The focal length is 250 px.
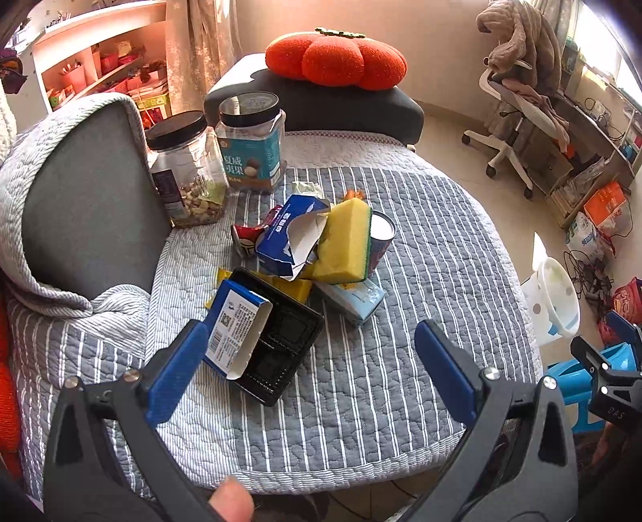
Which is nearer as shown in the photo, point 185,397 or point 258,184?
point 185,397

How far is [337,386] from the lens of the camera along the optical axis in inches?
10.18

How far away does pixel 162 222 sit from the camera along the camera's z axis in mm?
329

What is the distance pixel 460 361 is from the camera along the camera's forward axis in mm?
75

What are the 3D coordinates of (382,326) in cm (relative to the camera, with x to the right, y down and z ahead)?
(9.7, 9.8, 30.7)

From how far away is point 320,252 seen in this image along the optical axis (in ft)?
0.917

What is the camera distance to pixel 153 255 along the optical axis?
30.2 cm

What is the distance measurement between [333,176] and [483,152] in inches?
55.92

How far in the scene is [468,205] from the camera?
45.4 cm

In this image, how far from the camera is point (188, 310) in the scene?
29.5 cm

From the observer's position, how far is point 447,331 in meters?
0.303

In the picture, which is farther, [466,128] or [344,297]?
[466,128]

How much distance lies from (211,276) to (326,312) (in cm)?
16.6

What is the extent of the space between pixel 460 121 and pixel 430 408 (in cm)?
193.2

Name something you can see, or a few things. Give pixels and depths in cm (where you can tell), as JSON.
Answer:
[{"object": "light-blue drink carton", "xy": [353, 298], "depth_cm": 28.5}, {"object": "red crumpled wrapper", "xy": [247, 237], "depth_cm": 31.3}, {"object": "open blue-and-white cardboard box", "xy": [236, 330], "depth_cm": 22.6}, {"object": "black plastic compartment tray", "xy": [287, 347], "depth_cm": 24.4}, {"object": "torn blue paper carton", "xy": [290, 237], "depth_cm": 29.1}, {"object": "grey padded backrest", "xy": [80, 192]}]

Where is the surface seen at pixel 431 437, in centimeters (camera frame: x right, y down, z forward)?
(15.5, 23.6, 21.9)

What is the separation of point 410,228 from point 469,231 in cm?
14.1

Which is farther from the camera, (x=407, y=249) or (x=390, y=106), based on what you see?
(x=390, y=106)
